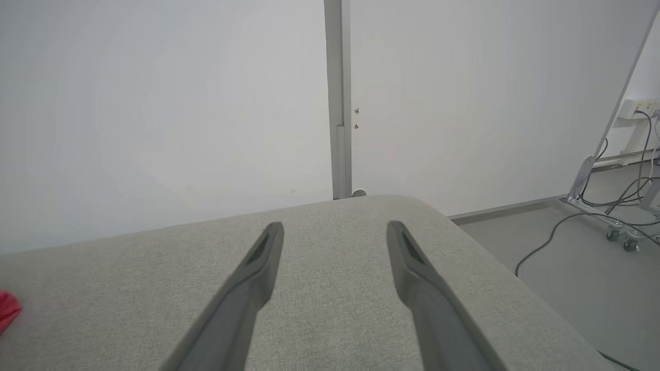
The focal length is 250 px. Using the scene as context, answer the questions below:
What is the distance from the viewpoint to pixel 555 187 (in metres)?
0.95

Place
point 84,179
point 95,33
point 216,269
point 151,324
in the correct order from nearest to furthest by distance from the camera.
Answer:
point 151,324, point 216,269, point 95,33, point 84,179

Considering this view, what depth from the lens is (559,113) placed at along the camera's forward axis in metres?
0.78

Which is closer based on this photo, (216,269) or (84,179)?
(216,269)

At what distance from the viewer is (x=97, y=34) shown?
0.40m

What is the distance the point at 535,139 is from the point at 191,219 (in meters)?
1.04

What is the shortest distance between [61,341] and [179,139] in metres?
0.37

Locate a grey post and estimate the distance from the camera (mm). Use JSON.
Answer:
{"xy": [338, 102], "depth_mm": 606}

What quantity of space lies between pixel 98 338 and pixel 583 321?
1008 millimetres

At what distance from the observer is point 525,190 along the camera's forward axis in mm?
916

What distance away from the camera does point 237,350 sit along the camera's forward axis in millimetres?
65

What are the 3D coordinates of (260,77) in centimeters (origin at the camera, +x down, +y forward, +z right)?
(-20.8, 48.7, -13.1)

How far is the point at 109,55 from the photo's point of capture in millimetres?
413

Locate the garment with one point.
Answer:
(7, 311)

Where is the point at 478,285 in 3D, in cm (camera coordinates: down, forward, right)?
(11.7, 29.0, 17.5)

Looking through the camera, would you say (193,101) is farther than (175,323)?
Yes

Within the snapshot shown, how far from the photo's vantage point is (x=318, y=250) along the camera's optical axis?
0.34 m

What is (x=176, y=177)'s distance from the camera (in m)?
0.54

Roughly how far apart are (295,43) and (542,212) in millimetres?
1193
